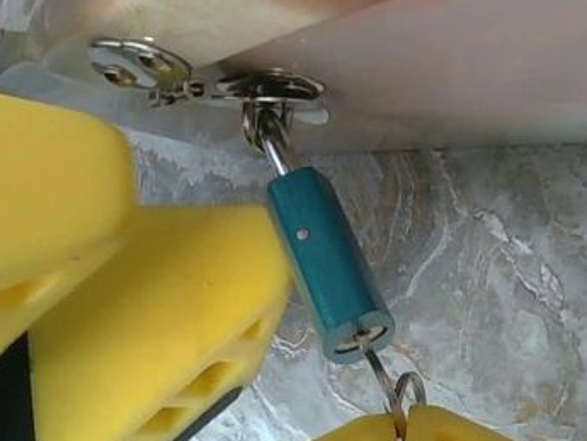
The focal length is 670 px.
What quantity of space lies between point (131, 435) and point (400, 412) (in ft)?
0.181

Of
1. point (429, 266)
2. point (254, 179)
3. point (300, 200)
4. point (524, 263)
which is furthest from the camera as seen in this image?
point (254, 179)

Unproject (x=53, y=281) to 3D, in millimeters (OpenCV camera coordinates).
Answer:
(-26, 7, 77)

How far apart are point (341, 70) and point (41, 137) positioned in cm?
4.0

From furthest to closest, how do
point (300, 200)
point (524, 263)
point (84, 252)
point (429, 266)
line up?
point (429, 266) > point (524, 263) > point (300, 200) > point (84, 252)

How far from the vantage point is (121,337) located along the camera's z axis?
0.403 ft

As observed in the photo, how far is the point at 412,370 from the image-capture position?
150 millimetres

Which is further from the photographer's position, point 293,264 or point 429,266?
point 429,266

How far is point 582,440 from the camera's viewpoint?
11.1 cm

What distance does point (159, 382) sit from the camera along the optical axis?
11.8 cm

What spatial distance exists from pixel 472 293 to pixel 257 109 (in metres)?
0.064

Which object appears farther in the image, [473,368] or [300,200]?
[473,368]

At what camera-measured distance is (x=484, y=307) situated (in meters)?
0.134

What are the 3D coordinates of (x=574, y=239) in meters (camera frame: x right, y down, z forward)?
(0.052, 0.004, 0.118)

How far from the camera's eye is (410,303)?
0.502 feet

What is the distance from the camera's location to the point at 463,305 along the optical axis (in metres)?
0.139

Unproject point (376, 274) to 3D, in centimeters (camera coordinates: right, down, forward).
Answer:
(2.1, 1.3, 16.5)

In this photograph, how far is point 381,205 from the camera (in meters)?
0.167

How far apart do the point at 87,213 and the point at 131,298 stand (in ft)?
0.170

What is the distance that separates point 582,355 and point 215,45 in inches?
3.21

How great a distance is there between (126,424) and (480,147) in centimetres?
8.7

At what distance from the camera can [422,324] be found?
14.9cm

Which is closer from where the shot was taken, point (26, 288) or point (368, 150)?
point (26, 288)
